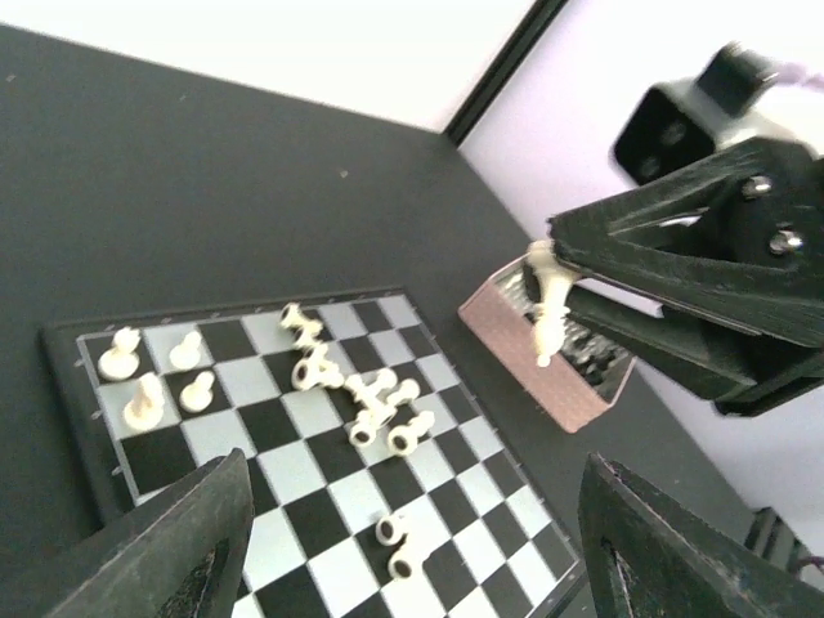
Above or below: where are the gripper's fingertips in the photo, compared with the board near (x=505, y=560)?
above
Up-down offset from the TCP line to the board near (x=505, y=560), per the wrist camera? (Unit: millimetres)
down by 220mm
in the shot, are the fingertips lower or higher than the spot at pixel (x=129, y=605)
higher
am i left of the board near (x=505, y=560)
yes
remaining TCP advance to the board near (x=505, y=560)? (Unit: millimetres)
about 157mm
